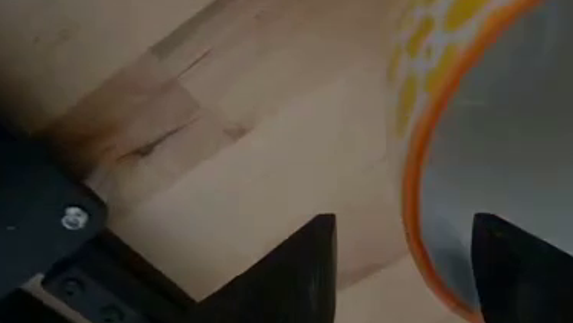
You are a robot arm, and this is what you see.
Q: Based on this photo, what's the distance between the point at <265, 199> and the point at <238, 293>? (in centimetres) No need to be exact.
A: roughly 14 centimetres
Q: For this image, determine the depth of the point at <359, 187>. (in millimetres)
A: roughly 206 millimetres
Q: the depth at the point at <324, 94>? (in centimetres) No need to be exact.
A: roughly 18 centimetres
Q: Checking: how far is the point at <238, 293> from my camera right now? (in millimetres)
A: roughly 71 millimetres
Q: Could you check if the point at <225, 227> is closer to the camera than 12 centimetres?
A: no
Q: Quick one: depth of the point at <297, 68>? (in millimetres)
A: roughly 180 millimetres
